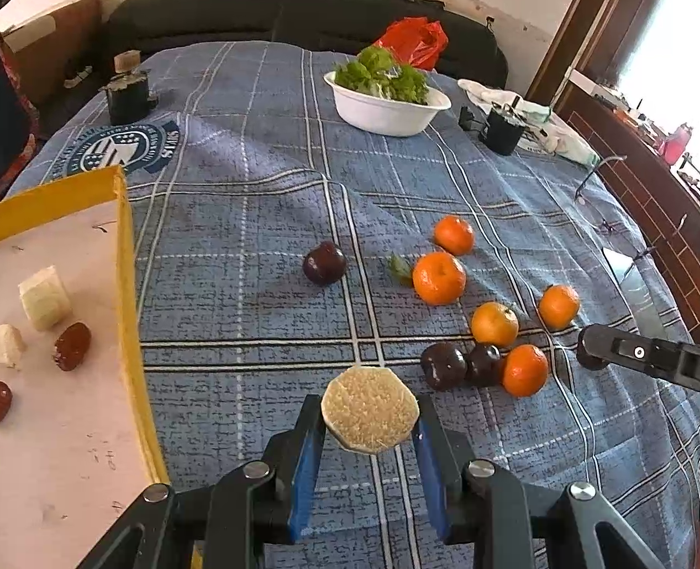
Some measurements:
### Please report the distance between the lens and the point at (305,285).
Depth: 22.8 centimetres.

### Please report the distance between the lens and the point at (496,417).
Depth: 19.3 centimetres.

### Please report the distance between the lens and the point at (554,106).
Depth: 122.0 centimetres.

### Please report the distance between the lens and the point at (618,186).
Depth: 85.0 centimetres.

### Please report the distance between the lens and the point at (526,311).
Depth: 25.3 centimetres.

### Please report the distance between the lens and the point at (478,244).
Depth: 29.1 centimetres.

